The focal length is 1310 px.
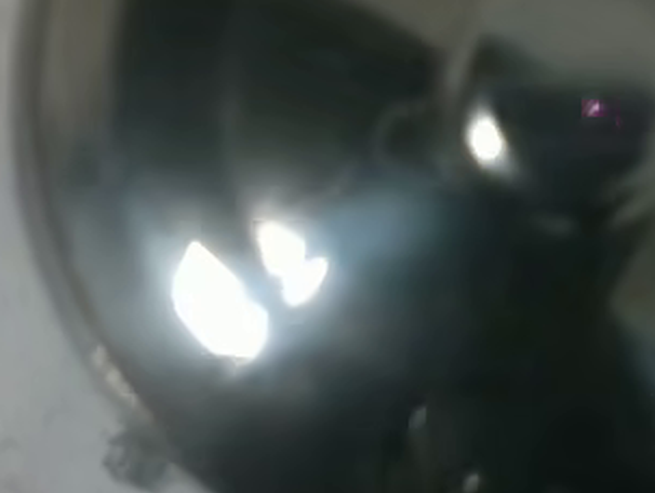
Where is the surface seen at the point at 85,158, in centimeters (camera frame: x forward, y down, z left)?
(18.3, -1.2, 3.3)

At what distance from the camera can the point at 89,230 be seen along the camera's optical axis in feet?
0.606

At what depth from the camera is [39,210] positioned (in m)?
0.187

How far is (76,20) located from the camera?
182 mm

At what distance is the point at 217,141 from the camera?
177mm

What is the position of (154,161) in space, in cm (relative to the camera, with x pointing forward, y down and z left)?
(18.0, -1.2, 2.3)

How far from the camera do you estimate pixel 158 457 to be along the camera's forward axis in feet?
0.624

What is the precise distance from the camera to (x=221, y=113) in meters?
0.177

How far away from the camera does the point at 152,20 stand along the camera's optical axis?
0.588ft

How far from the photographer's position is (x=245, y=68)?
176mm

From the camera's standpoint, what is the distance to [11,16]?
185 mm
